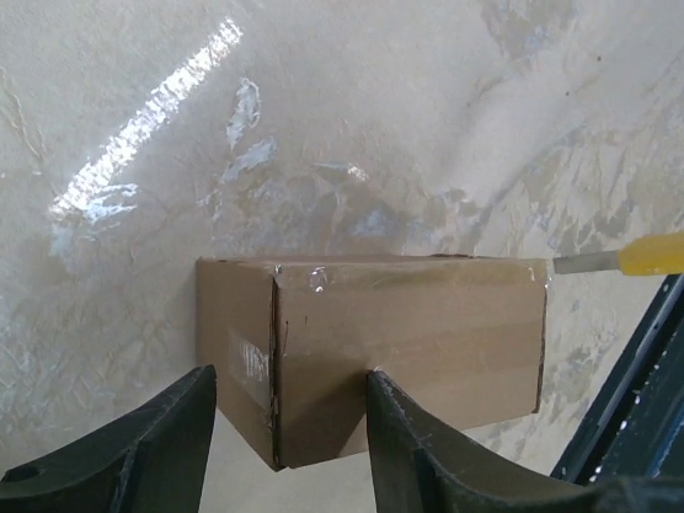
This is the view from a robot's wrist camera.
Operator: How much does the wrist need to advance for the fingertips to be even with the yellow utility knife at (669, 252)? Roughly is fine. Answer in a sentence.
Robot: For the fingertips to be even with the yellow utility knife at (669, 252), the arm must advance 0.04 metres.
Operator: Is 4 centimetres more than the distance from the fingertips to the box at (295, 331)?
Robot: yes
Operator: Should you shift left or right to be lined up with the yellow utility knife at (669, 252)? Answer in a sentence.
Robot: The yellow utility knife at (669, 252) lies to the gripper's right.
